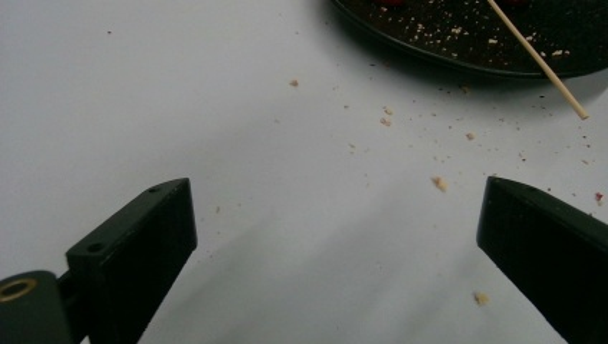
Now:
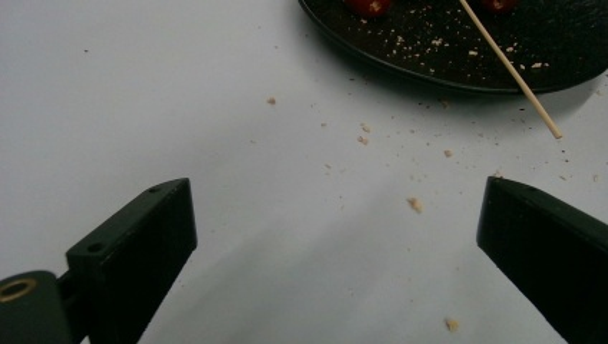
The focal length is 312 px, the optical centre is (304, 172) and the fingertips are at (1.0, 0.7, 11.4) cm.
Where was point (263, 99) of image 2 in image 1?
[283, 82]
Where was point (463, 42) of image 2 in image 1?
[482, 31]
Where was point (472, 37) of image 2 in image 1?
[490, 27]
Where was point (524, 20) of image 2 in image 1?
[541, 12]
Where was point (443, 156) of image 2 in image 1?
[466, 139]
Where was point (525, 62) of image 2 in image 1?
[546, 50]
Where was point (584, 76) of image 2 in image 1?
[605, 63]
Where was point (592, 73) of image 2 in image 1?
out of view
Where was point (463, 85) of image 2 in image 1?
[487, 68]
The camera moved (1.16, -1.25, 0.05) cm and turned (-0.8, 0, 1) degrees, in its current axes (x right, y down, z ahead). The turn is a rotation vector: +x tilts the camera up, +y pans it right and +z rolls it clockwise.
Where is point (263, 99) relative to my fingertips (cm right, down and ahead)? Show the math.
Match in image 1: (283, 82)
Lens distortion: small
With the camera's turn undone = (283, 82) rotated by (0.8, 0, -1) degrees = (281, 78)
Shift in y = 78 - 99 = -21 px
Pixels from centre = 78 - 172 = -94 px
Depth = (focal length * move down - pixels from centre * move ahead) / shift = (312 * (-1.25) - (-94) * 0.05) / (-21) = (-390 - (-4.7)) / (-21) = -385.3 / (-21) = 18.3 cm
Right of the camera = (x - centre x) * depth / focal length = (263 - 304) * 18.3 / 312 = -2.4 cm
Down from the camera = (y - centre y) * depth / focal length = (99 - 172) * 18.3 / 312 = -4.3 cm
From the fingertips = (right, down, depth) - fingertips = (-2.4, -4.3, 18.3) - (1.0, 0.7, 11.4) = (-3.4, -5.0, 6.9) cm
Between the fingers? no
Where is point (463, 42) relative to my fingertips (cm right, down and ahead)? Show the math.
Match in image 1: (482, 31)
Lens distortion: small
With the camera's turn undone = (482, 31) rotated by (0.8, 0, -1) degrees = (481, 23)
Shift in y = 23 - 42 = -19 px
Pixels from centre = 23 - 172 = -149 px
Depth = (focal length * move down - pixels from centre * move ahead) / shift = (312 * (-1.25) - (-149) * 0.05) / (-19) = (-390 - (-7.45)) / (-19) = -382.55 / (-19) = 20.1 cm
Right of the camera = (x - centre x) * depth / focal length = (463 - 304) * 20.1 / 312 = 10.2 cm
Down from the camera = (y - centre y) * depth / focal length = (42 - 172) * 20.1 / 312 = -8.4 cm
From the fingertips = (right, down, depth) - fingertips = (10.2, -8.4, 20.1) - (1.0, 0.7, 11.4) = (9.2, -9.1, 8.7) cm
Between the fingers? no
